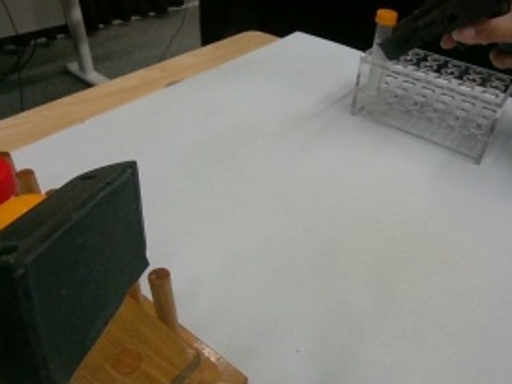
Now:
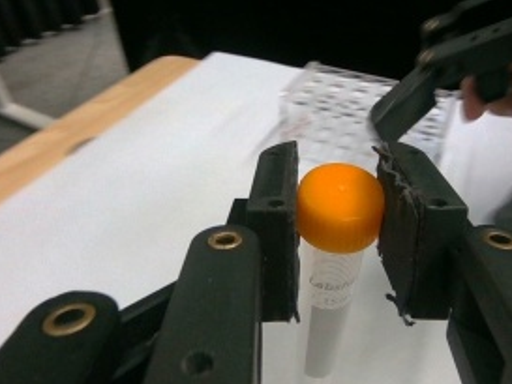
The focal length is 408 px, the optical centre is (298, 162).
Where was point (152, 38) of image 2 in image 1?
[230, 30]
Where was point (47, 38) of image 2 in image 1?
[134, 22]
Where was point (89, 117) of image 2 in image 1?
[184, 64]
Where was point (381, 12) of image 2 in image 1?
hidden
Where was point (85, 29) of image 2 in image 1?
[168, 18]
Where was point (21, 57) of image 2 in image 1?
[108, 34]
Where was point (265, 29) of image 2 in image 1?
[337, 32]
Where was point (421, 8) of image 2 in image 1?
hidden
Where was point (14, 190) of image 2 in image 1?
[121, 105]
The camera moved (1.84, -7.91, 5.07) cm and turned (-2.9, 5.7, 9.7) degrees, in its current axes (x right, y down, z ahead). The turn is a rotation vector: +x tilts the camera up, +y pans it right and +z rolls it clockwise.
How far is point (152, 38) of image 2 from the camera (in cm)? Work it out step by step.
Same point in image 1: (230, 30)
Lens distortion: small
With the camera's turn undone = (230, 30) rotated by (2.9, -5.7, -9.7) degrees = (162, 21)
Parallax in y = 21 - 38 = -17 px
Pixels from centre = 21 - 162 = -141 px
Depth = (focal length * move down - pixels from centre * move ahead) / parallax = (408 * (-7.91) - (-141) * 5.07) / (-17) = (-3227.28 - (-714.87)) / (-17) = -2512.41 / (-17) = 147.8 cm
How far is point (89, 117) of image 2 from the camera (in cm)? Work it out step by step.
Same point in image 1: (184, 64)
Lens distortion: small
With the camera's turn undone = (184, 64) rotated by (2.9, -5.7, -9.7) degrees = (120, 63)
Parallax in y = 63 - 117 = -54 px
Pixels from centre = 63 - 162 = -99 px
Depth = (focal length * move down - pixels from centre * move ahead) / parallax = (408 * (-7.91) - (-99) * 5.07) / (-54) = (-3227.28 - (-501.93)) / (-54) = -2725.35 / (-54) = 50.5 cm
